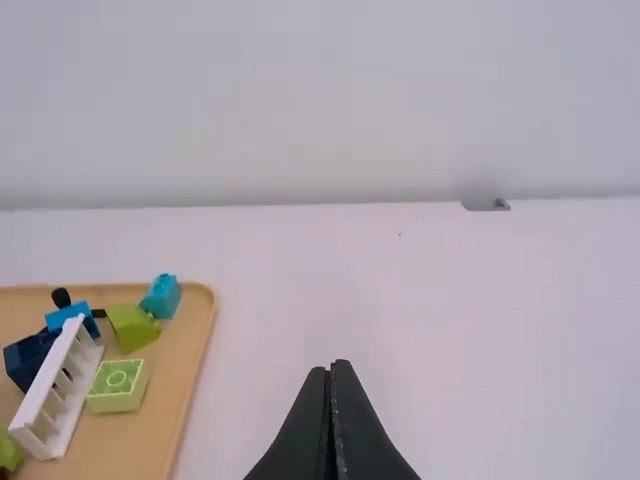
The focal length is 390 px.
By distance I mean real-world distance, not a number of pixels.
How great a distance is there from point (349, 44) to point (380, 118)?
0.334 feet

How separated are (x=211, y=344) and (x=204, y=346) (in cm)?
1.4

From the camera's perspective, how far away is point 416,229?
51.1cm

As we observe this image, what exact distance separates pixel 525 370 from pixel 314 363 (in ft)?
0.576

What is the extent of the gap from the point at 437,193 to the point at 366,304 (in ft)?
0.918

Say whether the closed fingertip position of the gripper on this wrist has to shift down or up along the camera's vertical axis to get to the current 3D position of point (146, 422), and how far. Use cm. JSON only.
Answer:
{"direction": "down", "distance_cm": 9.5}

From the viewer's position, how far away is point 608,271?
43.3 centimetres

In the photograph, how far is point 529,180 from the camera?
592 millimetres

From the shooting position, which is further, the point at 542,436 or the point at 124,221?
the point at 124,221

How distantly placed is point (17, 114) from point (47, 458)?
0.456 meters

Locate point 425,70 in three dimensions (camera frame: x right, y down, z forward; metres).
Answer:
(0.125, -0.224, 0.501)

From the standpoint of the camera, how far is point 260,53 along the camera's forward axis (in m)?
0.482

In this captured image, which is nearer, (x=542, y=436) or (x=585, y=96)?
(x=542, y=436)

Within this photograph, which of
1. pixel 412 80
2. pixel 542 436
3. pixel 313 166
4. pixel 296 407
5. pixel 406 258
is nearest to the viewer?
pixel 296 407

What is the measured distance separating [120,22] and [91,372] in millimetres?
397

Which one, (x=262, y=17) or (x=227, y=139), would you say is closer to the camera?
(x=262, y=17)

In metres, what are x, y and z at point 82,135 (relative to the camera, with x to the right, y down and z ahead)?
(-0.334, -0.147, 0.524)

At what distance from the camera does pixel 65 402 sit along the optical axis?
0.282 meters

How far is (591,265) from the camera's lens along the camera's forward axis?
1.451ft

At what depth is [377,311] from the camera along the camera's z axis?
14.97 inches

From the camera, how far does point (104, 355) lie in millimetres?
330

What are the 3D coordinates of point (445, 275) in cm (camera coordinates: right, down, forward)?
(12.8, 3.5, 42.8)

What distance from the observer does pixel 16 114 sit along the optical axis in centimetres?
50.6

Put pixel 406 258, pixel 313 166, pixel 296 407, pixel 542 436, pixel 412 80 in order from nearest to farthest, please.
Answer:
pixel 296 407 < pixel 542 436 < pixel 406 258 < pixel 412 80 < pixel 313 166

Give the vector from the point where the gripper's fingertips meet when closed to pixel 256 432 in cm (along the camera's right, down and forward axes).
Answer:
(-5.2, 10.0, 18.3)

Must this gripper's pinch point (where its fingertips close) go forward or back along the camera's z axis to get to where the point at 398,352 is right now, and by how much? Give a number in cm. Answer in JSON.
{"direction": "forward", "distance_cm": 24.4}

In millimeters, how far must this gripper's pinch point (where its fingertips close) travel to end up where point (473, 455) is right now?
224
